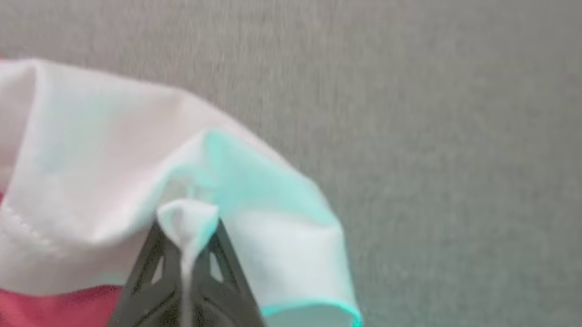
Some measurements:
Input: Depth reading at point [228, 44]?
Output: 0.195 m.
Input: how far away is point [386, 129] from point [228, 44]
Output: 0.073 m.
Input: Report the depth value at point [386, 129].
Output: 0.178 m.
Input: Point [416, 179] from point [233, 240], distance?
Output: 0.090 m.
